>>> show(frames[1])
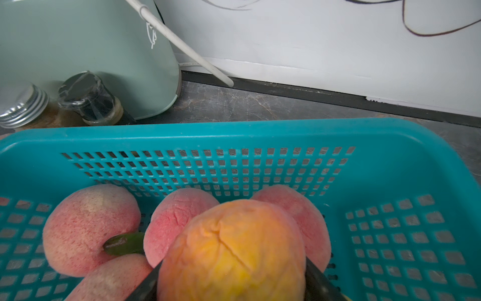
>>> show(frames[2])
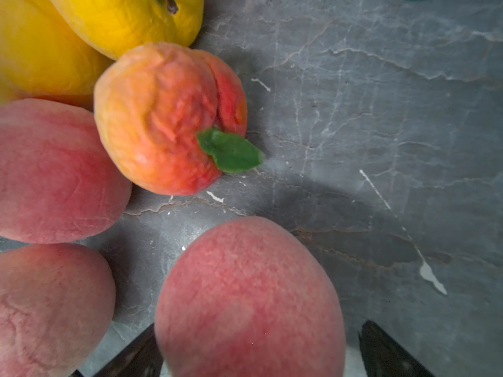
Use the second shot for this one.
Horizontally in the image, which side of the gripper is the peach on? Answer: Left.
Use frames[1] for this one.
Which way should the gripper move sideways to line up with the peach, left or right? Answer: Left.
